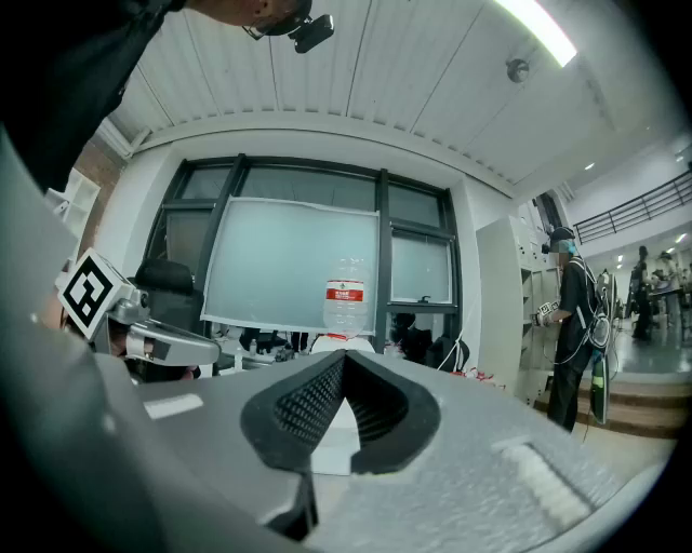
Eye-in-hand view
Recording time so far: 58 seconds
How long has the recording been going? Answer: 58 seconds
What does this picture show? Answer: A fisheye view over a gripper's black ridged fingers shows an indoor room with a large clear water bottle in front of a window, and people off to the right.
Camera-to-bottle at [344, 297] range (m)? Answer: 0.77 metres
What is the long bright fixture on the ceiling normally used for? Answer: It is used to light the room.
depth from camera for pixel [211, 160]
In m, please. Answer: 1.42 metres
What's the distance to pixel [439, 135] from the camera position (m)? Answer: 1.32 metres
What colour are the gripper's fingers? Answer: Black
